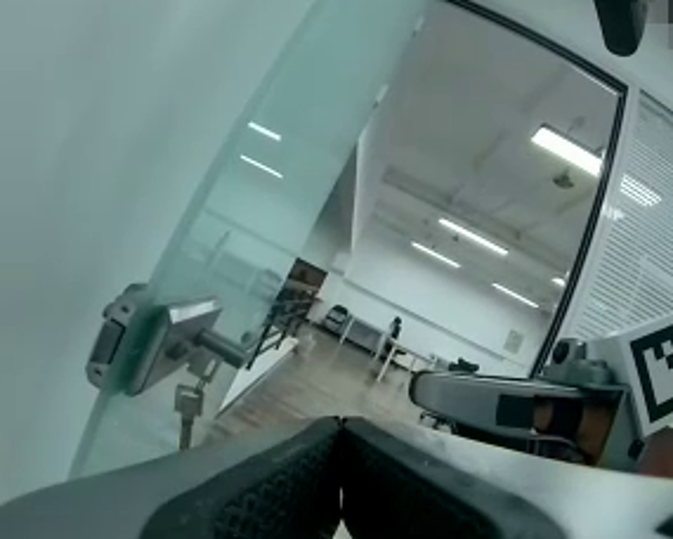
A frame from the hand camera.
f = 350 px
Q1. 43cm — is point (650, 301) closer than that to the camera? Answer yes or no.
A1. no

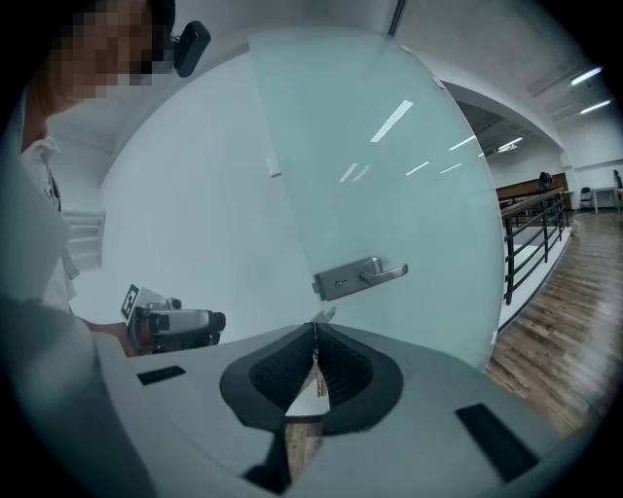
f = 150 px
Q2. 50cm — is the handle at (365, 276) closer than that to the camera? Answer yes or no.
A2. yes

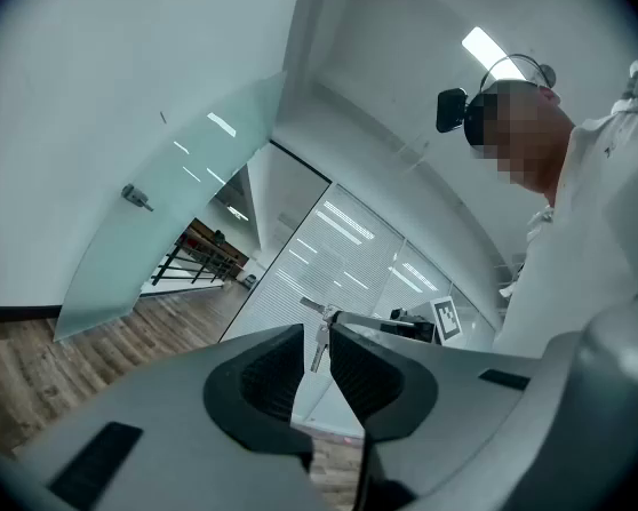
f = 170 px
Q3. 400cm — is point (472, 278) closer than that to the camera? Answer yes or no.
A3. yes

